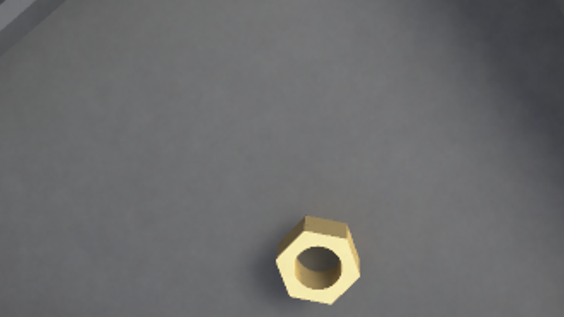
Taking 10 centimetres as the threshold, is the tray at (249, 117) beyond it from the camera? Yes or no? Yes
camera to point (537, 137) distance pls I'd say 25.1 centimetres.
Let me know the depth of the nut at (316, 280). It's 26.7 centimetres away.
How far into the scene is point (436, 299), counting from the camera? Its depth is about 27.4 centimetres.
